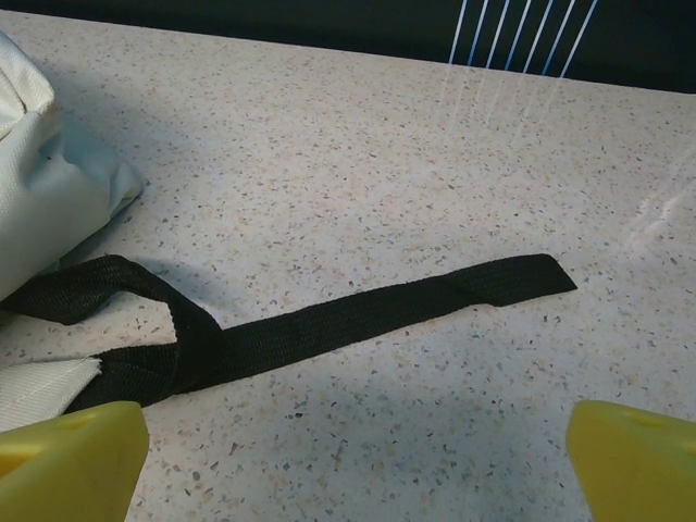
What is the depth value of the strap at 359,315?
It's 20.7 centimeters away.

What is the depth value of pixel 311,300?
It's 21.2 centimeters away.

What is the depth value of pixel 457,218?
It's 25.9 centimeters away.

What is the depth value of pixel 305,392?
It's 18.1 centimeters away.

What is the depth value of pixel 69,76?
It's 33.5 centimeters away.

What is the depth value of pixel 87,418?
It's 8.2 centimeters away.

